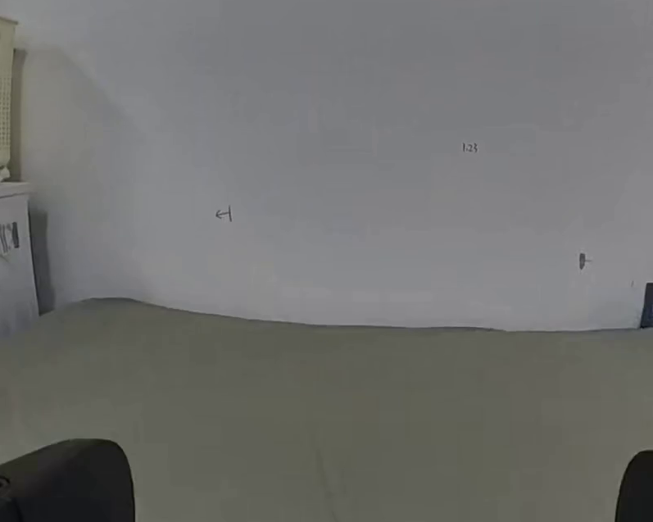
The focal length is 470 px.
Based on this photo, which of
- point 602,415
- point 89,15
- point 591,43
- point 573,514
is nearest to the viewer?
point 573,514

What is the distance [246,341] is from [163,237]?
16.89 inches

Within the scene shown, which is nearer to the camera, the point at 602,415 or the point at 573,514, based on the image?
the point at 573,514

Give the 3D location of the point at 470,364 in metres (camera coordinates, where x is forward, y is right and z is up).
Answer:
(0.935, 0.300, -0.221)

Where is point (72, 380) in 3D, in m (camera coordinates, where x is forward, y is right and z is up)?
(0.788, -0.483, -0.228)

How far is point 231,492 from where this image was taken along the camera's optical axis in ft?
1.782

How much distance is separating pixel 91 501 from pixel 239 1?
50.13 inches

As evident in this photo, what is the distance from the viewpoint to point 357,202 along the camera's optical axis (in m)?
1.175

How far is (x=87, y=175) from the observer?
1.270 metres

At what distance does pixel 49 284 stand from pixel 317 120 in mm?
1016

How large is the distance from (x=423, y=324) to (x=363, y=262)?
0.773 ft

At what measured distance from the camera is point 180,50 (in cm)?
115.2

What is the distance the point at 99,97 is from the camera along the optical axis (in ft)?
3.981

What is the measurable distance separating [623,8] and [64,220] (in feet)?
5.724

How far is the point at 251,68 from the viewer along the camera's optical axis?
1.137m

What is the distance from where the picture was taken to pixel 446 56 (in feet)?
3.493

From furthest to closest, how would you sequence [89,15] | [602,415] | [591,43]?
[89,15] → [591,43] → [602,415]

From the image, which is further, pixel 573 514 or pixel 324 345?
pixel 324 345

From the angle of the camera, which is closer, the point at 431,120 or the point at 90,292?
the point at 431,120

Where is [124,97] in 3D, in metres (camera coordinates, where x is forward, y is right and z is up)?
(1.203, -0.586, 0.453)

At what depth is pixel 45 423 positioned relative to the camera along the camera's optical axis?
0.640 metres

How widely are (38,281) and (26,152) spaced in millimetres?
418

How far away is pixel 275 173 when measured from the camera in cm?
118.8
